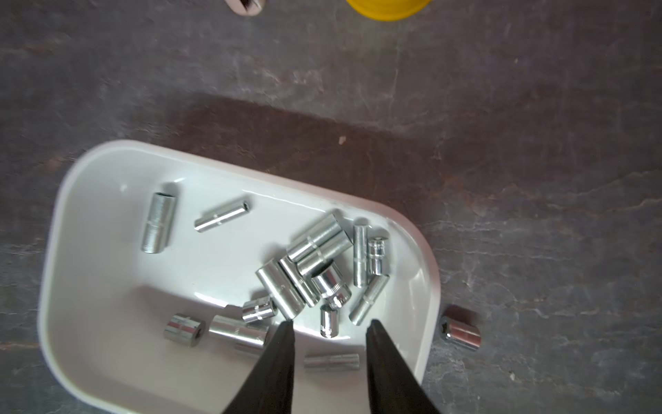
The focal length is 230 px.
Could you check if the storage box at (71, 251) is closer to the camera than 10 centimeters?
no

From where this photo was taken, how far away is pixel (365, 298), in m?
About 0.189 meters.

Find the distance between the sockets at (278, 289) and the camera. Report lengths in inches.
Depth: 7.4 inches.

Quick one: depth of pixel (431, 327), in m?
Approximately 0.132 meters.

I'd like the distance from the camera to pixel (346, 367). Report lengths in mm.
Roughly 193 millimeters from the viewpoint.

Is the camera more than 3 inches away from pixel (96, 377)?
yes

